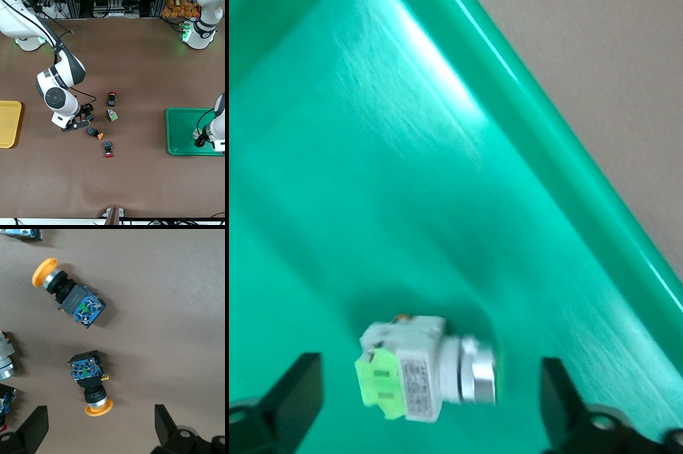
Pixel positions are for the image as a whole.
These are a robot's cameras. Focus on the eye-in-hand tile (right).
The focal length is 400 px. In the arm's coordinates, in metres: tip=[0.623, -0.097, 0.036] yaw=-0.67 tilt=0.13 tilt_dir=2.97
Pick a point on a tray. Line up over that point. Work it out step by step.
Tray: pixel (330, 185)
Where the gripper would land: (434, 373)
Offset right in the picture ≈ -0.053 m
Offset up in the picture ≈ 0.080 m
Picture right, in the arm's axes = (cos(yaw), sin(yaw)) = (cos(-0.67), sin(-0.67)) = (0.784, -0.621)
Picture up, in the arm's axes = (-sin(yaw), cos(yaw)) = (0.621, 0.784)
Move = offset right × picture right + offset up × picture up = -0.053 × (0.784, -0.621) + 0.080 × (0.621, 0.784) = (0.008, 0.096) m
New position = tip + move = (0.623, -0.097) + (0.008, 0.096) = (0.631, -0.001) m
Length of the move = √(0.008² + 0.096²) = 0.096 m
Lined up before moving (within 0.02 m)? 0.096 ≥ 0.02, so no
